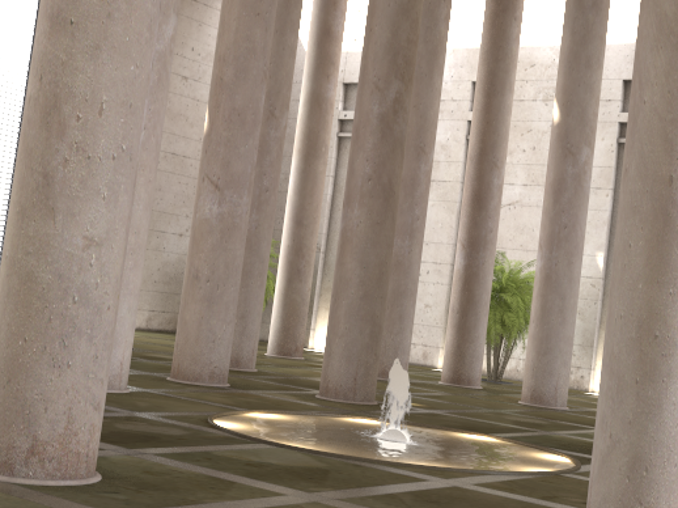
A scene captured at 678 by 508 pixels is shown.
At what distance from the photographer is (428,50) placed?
22.4 metres

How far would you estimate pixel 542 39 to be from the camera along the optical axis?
93.1ft

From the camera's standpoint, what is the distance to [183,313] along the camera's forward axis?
1643cm

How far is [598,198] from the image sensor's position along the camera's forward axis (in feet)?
88.6

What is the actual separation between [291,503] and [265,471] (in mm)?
1260

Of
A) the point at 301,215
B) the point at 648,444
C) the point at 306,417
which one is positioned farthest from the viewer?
the point at 301,215

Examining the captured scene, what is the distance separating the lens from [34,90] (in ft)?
25.4

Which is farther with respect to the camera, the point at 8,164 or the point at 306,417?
the point at 8,164

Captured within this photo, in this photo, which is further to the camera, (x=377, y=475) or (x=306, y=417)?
(x=306, y=417)

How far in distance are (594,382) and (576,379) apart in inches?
16.9

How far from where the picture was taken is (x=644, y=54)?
7.98 metres

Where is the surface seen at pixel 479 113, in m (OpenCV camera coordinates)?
(2.84, -2.84, 23.22)

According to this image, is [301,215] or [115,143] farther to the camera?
[301,215]

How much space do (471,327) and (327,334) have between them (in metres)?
7.01

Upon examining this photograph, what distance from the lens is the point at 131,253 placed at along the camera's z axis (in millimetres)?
13895

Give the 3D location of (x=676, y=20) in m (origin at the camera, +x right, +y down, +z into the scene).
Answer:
(2.31, -1.60, 7.81)

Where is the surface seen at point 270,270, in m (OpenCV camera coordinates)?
(-1.92, 0.45, 32.82)

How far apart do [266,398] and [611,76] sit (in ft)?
49.9

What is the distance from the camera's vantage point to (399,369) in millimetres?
12352

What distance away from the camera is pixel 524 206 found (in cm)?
2819

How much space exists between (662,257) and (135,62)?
3769mm

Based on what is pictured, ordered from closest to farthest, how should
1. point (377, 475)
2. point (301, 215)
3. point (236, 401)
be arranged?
point (377, 475), point (236, 401), point (301, 215)

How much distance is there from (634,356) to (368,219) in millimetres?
8779
